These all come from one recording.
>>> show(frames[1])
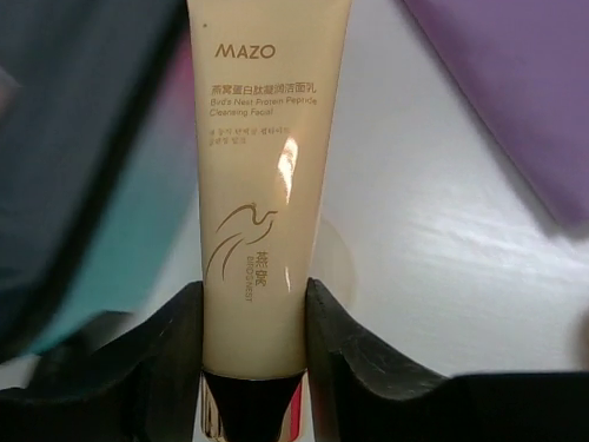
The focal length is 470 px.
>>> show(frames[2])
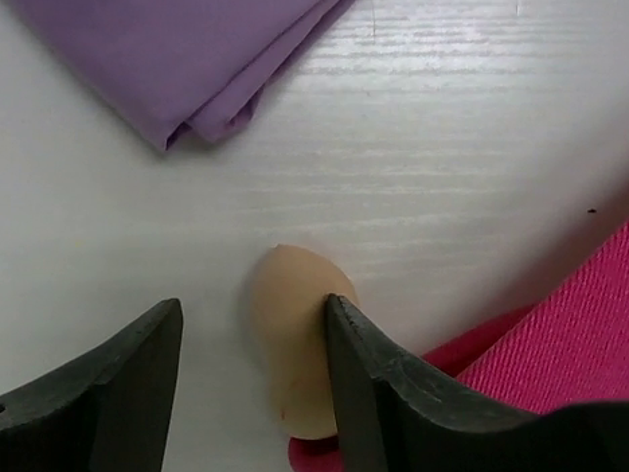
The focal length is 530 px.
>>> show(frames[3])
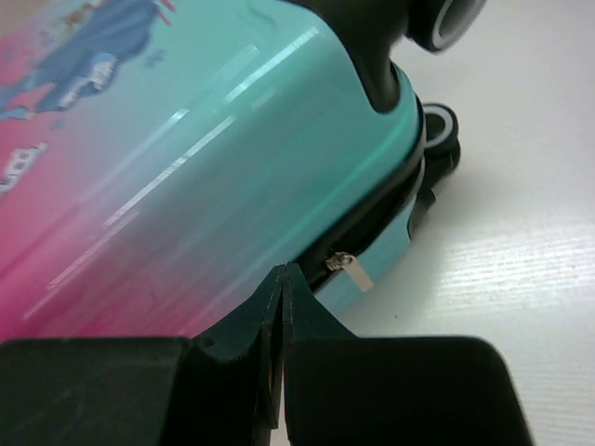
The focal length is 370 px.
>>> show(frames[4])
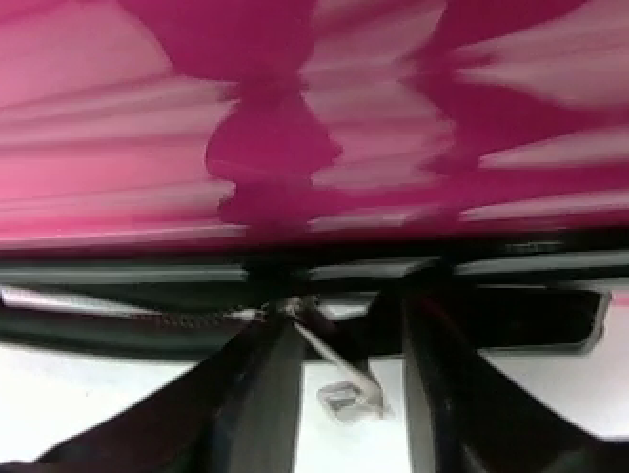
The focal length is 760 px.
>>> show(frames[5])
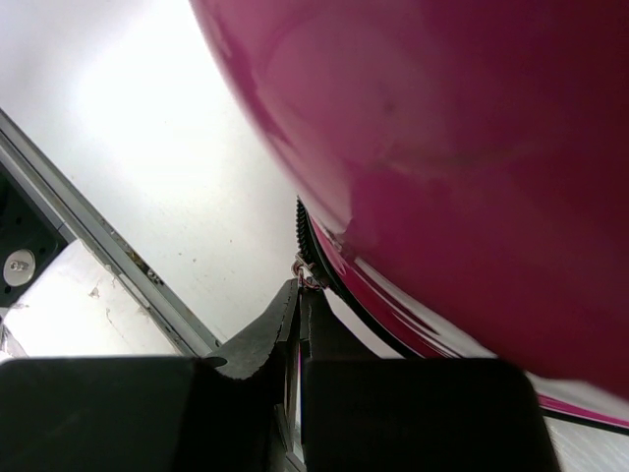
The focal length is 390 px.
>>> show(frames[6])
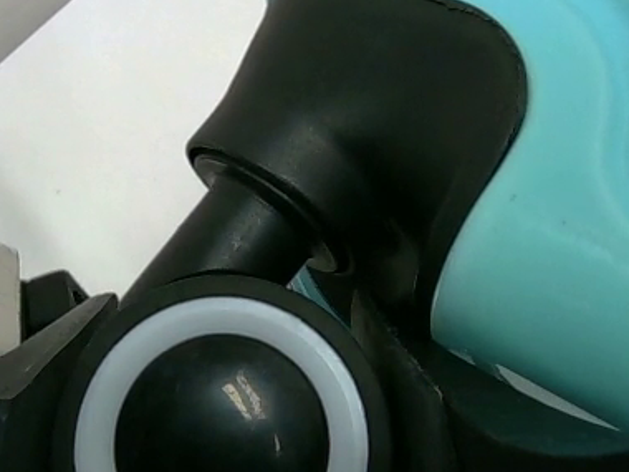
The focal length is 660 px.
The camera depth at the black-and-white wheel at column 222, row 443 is 92 millimeters.
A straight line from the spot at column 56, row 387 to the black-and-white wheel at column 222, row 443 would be 28 millimeters long.
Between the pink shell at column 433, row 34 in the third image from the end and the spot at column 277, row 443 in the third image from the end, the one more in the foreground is the pink shell at column 433, row 34 in the third image from the end.
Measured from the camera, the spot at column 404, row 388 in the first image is 69 millimeters away.
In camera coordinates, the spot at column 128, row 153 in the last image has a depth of 453 millimeters.
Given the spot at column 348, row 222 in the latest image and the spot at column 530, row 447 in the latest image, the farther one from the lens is the spot at column 348, row 222 in the latest image.
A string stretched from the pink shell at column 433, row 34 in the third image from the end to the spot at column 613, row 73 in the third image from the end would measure 19 millimeters.
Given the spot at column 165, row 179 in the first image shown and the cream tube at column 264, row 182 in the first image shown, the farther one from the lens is the spot at column 165, row 179 in the first image shown.
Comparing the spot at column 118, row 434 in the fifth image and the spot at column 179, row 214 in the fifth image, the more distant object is the spot at column 179, row 214 in the fifth image.
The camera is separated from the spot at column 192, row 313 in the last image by 99 millimeters.
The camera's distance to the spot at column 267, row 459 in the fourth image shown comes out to 107 millimeters.
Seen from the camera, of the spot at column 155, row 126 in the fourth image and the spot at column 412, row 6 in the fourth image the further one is the spot at column 155, row 126 in the fourth image.
